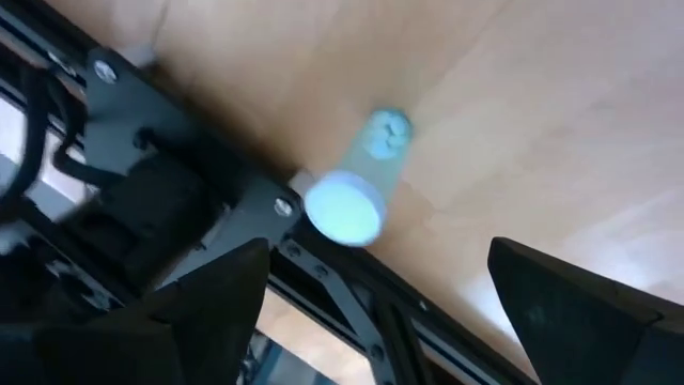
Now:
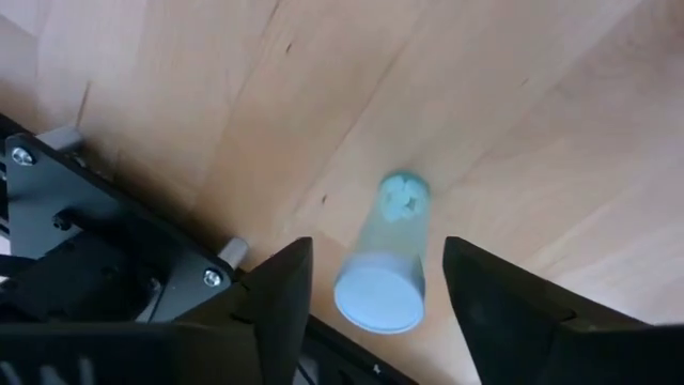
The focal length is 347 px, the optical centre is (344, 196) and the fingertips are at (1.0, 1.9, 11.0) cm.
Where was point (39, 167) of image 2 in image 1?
[120, 84]
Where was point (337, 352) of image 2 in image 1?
[385, 285]
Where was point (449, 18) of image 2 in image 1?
out of view
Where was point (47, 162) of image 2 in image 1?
[129, 79]
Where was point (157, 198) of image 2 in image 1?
[227, 124]
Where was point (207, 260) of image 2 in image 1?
[279, 189]
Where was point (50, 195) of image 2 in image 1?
[130, 113]
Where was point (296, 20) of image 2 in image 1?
out of view
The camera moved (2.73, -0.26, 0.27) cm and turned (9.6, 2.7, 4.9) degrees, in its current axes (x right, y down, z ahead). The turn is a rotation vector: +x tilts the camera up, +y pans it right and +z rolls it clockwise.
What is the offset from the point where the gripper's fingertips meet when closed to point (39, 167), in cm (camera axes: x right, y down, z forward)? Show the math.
Same point in image 1: (120, 84)
Lens distortion: small
Corrected for the turn = (120, 84) rotated by (-9.6, -2.7, -4.9) degrees = (98, 163)
Shift in x = 98 - 39 = 59 px
Pixels from centre = 98 - 344 = -246 px
Depth = (focal length · move right - pixels from centre · move ahead) / shift = (347 · 2.73 - (-246) · 0.27) / 59 = (947.31 - (-66.42)) / 59 = 1013.73 / 59 = 17.2 cm
Right of the camera ≈ -15.4 cm
Down from the camera ≈ -1.4 cm
Offset = (right, down, depth) - fingertips = (-15.4, -1.4, 17.2) - (1.0, 1.9, 11.0) = (-16.4, -3.3, 6.2) cm
Would the fingertips close on that exact spot? no
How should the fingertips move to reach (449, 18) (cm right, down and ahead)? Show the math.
Same point in image 1: out of view, so can't triangulate
Depth ≈ 11.2 cm
Right of the camera = (x - centre x) · depth / focal length = (449 - 344) · 11.2 / 347 = 3.4 cm
Down from the camera = (y - centre y) · depth / focal length = (18 - 196) · 11.2 / 347 = -5.7 cm
Offset = (right, down, depth) - fingertips = (3.4, -5.7, 11.2) - (1.0, 1.9, 11.0) = (2.4, -7.6, 0.2) cm
Would the fingertips close on that exact spot? no
